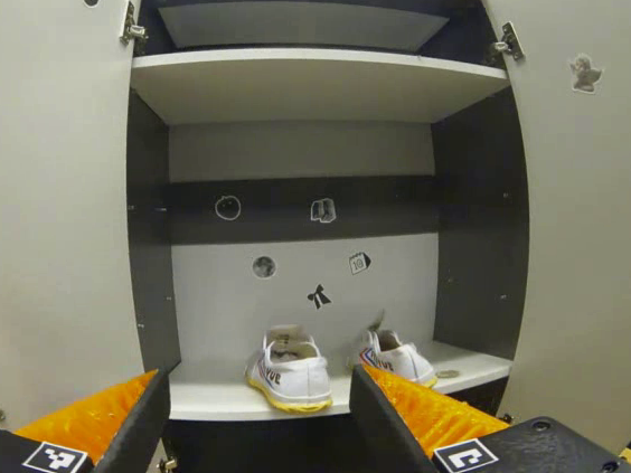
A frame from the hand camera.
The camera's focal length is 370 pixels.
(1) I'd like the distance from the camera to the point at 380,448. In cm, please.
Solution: about 10.5 cm
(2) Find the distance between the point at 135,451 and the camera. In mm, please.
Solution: about 89 mm
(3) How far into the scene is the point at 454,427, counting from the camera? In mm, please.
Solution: about 94 mm
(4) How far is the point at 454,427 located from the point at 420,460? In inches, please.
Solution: about 0.9 in
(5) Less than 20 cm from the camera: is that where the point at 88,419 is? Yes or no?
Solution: yes
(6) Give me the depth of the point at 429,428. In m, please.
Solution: about 0.096 m
